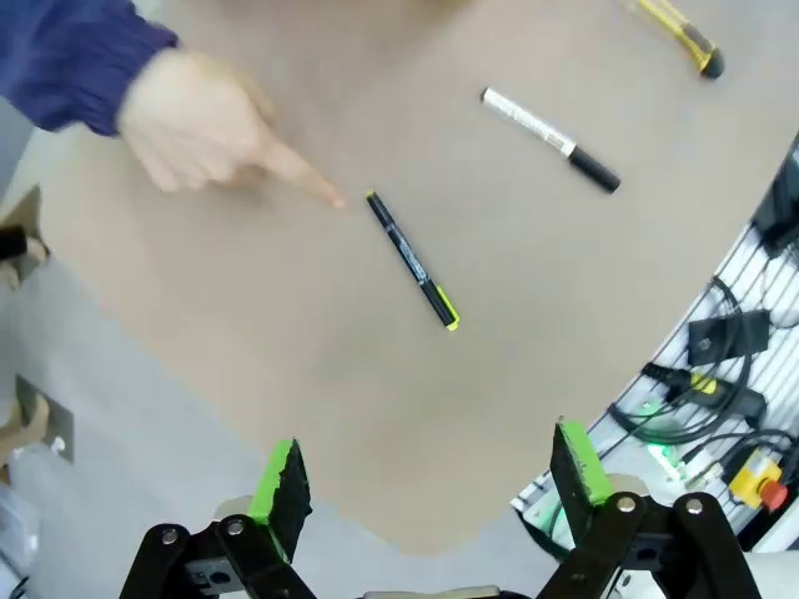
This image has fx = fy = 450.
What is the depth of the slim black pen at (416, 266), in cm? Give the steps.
Real size: about 13.2 cm
Edges: (370, 193), (456, 329)
Apparent size = sqrt((456 - 370)^2 + (329 - 193)^2) = 161 px
Depth = focal length * real size / apparent size = 450 * 13.2 / 161 = 36.9 cm
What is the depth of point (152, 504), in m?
1.506
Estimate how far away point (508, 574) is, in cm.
140.2
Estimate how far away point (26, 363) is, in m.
1.431
